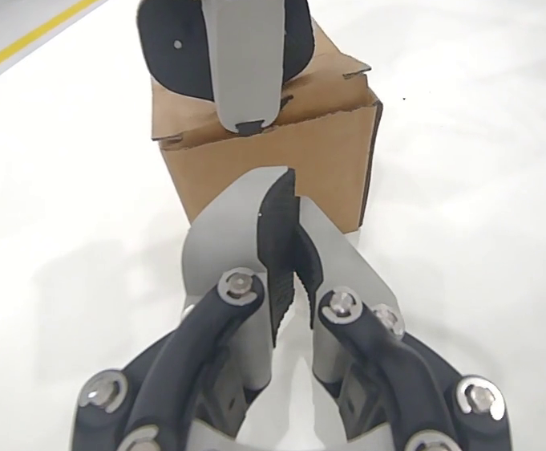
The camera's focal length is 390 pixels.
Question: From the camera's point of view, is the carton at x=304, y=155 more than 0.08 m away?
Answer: Yes

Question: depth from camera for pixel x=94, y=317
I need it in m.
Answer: 0.191 m

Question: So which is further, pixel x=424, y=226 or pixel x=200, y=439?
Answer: Pixel x=424, y=226

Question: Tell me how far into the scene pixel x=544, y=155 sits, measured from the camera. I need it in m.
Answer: 0.225 m

